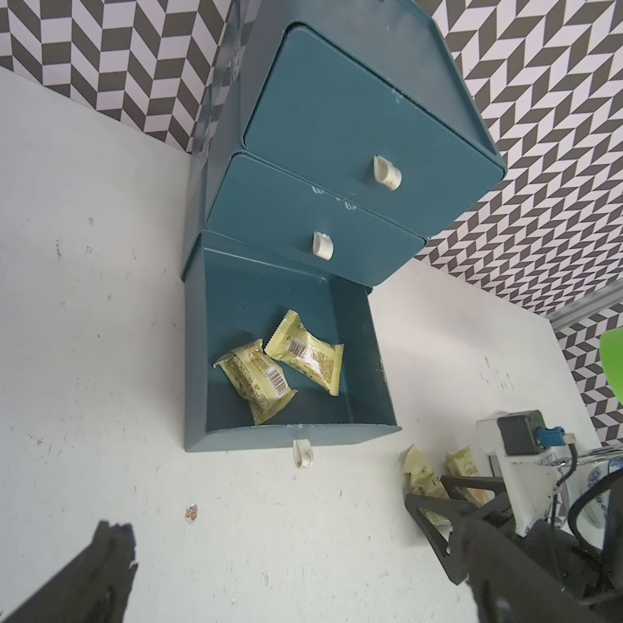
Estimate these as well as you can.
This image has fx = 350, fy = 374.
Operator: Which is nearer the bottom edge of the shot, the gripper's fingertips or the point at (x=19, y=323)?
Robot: the gripper's fingertips
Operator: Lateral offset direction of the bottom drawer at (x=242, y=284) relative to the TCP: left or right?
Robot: left
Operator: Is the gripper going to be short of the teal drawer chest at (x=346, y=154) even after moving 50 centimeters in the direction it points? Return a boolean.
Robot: false
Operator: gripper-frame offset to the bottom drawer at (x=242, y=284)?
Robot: 3.6 centimeters to the left, 4.8 centimeters down, 31.1 centimeters forward
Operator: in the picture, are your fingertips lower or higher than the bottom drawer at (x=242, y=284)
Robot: lower
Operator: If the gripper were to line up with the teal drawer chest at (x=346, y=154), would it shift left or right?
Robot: right
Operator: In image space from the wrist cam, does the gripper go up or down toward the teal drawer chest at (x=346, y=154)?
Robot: up
